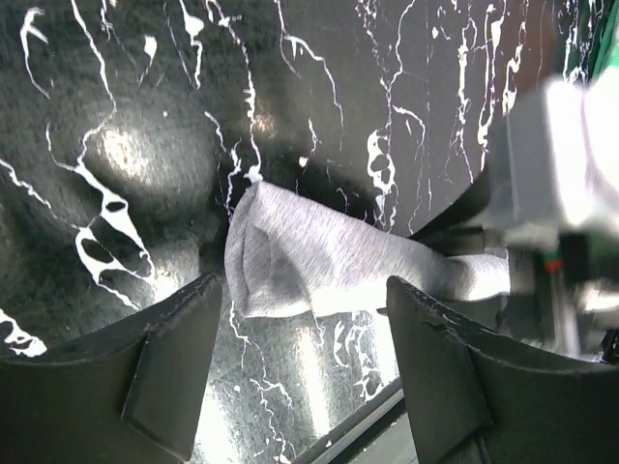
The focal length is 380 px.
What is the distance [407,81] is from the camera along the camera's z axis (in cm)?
24.5

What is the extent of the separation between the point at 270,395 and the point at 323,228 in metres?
0.117

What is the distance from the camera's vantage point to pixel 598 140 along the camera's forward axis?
3.49 inches

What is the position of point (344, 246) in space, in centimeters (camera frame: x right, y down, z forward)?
(1.6, 0.5, 18.3)

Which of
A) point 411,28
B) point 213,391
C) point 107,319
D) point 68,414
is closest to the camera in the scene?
point 68,414

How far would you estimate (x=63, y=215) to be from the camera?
143mm

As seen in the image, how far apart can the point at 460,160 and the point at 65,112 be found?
26.8 centimetres

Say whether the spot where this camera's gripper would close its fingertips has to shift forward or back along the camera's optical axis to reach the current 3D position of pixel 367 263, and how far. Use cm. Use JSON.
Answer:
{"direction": "forward", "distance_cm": 3.7}

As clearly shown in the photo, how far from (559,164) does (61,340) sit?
18.4 cm

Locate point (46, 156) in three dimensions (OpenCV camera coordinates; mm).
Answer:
(-96, -29, 136)

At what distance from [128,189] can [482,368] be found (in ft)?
0.475

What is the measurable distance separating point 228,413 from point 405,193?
0.182m

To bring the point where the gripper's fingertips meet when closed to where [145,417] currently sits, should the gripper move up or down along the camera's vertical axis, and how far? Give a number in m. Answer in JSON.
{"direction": "down", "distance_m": 0.019}

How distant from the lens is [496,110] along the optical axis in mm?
319

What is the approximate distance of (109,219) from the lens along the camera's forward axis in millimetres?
154

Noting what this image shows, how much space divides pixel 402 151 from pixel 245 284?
14.3 centimetres

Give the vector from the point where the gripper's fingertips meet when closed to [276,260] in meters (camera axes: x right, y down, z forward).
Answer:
(-0.014, -0.008, 0.027)

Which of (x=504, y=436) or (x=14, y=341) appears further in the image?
(x=14, y=341)

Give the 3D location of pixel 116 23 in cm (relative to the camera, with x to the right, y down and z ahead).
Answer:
(-7.3, -8.0, 14.1)

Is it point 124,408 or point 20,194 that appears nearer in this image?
point 124,408

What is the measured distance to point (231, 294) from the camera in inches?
7.61

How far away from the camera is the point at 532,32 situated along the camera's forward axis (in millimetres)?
328

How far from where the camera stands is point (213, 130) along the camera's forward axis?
17.3 cm

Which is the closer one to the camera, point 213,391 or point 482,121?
point 213,391

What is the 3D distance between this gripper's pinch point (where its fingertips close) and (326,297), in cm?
3.0

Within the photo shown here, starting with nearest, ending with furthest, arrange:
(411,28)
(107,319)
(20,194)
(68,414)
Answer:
(68,414)
(20,194)
(107,319)
(411,28)

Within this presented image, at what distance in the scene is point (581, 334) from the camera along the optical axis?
139mm
